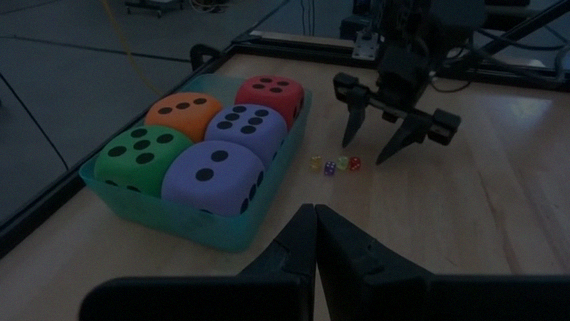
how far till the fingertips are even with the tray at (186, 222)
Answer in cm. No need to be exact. 14cm
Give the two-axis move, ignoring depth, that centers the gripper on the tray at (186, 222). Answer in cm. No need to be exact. left: 10cm, then down: 9cm
